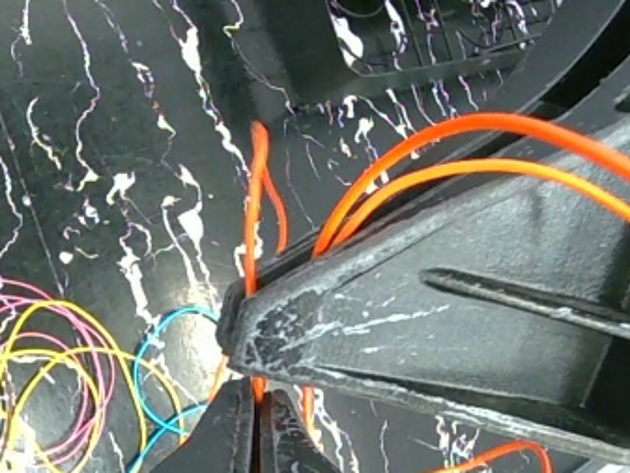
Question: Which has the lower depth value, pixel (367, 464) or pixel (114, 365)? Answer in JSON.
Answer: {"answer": "pixel (114, 365)"}

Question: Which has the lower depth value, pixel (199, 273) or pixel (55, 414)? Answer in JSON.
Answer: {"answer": "pixel (55, 414)"}

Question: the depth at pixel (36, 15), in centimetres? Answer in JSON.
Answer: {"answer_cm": 41}

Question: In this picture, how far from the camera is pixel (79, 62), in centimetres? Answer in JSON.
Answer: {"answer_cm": 42}

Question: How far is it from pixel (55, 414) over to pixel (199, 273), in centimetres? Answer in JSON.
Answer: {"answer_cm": 12}

